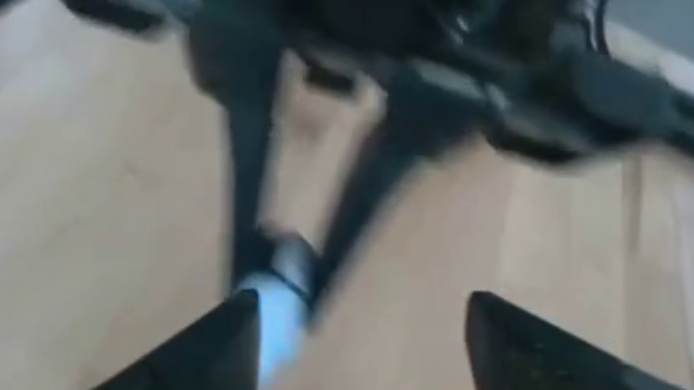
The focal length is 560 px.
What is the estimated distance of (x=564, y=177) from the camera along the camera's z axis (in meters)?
0.445

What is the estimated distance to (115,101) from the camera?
34.3 cm

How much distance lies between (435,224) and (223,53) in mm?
242

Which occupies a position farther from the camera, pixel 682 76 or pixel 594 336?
pixel 682 76

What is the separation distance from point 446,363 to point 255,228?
0.625 ft

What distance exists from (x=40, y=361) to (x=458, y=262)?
0.791 ft

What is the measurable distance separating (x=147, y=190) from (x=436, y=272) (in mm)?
178

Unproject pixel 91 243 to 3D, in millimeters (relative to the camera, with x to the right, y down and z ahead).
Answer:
(-132, 25, 275)

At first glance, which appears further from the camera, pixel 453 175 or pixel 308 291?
pixel 453 175

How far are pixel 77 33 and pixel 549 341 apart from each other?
1.254ft

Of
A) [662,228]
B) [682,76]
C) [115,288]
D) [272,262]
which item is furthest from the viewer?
[682,76]

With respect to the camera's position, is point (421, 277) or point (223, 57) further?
point (421, 277)

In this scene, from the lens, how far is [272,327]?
14.0 centimetres

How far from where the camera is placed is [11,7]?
1.204 feet

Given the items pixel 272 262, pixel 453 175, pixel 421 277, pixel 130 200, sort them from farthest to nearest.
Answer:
pixel 453 175 > pixel 421 277 > pixel 130 200 > pixel 272 262

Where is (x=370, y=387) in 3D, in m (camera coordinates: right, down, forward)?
(0.012, 0.099, 0.276)

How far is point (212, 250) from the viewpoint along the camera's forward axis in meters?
0.297

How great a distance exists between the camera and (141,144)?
32.8 cm

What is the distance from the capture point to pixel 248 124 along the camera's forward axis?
5.91 inches

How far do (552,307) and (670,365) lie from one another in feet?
0.277

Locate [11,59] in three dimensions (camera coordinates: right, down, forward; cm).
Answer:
(-21.1, -8.5, 33.8)

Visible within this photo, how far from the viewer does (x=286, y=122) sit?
38.2cm

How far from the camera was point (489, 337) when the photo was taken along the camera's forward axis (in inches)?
3.69
